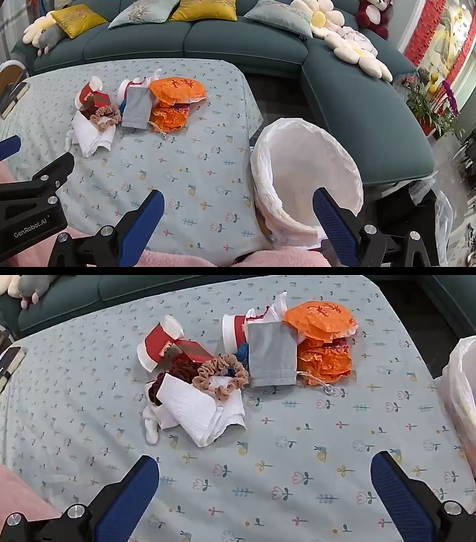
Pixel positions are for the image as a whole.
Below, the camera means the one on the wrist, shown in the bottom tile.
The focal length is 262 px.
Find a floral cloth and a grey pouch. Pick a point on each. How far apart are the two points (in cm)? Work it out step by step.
Floral cloth: at (283, 484), depth ≈ 28.4 cm
Grey pouch: at (272, 354), depth ≈ 36.9 cm
Gap in the image plane ≈ 15.8 cm
Depth gap = 36.9 - 28.4 = 8.5 cm
Total distance = √(gap in the image plane² + depth gap²) = √(15.8² + 8.5²) = 17.9 cm
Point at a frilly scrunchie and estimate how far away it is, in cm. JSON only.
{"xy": [221, 375], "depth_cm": 39.5}
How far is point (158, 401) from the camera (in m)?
0.35
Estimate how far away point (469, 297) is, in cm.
60.7
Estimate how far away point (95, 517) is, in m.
0.06
